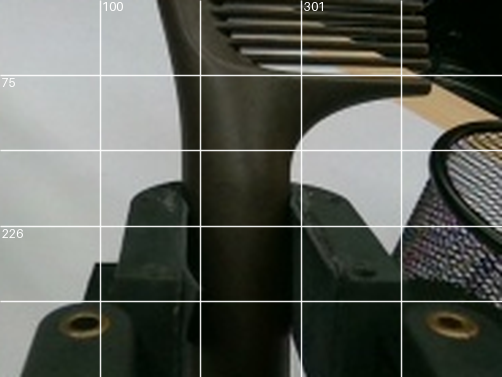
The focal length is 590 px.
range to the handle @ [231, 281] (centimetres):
8.7
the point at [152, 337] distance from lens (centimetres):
6.8
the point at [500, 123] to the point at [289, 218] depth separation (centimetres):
15.3
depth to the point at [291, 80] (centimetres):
8.7
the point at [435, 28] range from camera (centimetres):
203.6
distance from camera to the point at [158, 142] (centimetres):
35.6
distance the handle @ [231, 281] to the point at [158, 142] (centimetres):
27.8
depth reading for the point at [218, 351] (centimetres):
8.7
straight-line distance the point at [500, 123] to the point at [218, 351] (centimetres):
19.2
